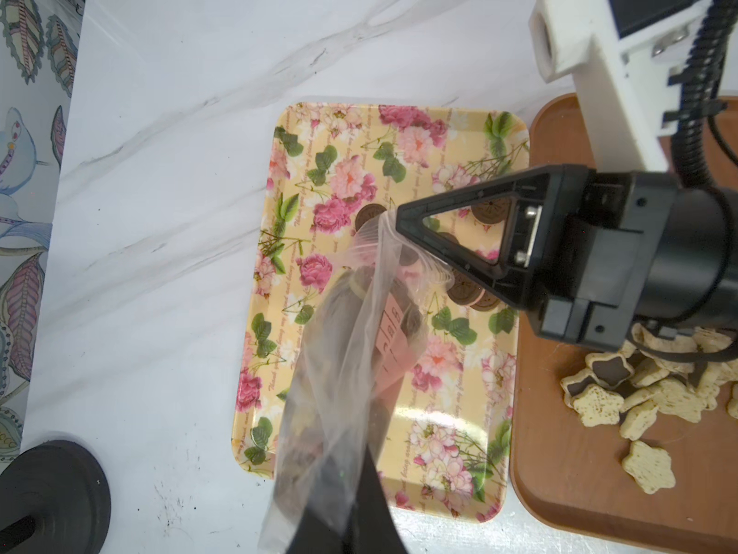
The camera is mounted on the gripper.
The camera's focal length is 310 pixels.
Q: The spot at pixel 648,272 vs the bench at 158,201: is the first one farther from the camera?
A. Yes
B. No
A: B
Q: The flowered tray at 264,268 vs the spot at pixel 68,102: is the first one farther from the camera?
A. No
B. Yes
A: A
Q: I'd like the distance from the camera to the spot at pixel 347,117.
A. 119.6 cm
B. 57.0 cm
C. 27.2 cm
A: C
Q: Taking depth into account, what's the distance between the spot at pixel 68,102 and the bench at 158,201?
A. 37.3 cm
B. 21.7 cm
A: B
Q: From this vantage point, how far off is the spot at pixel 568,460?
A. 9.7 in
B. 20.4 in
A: A
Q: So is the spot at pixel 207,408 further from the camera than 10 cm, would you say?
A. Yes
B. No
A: A
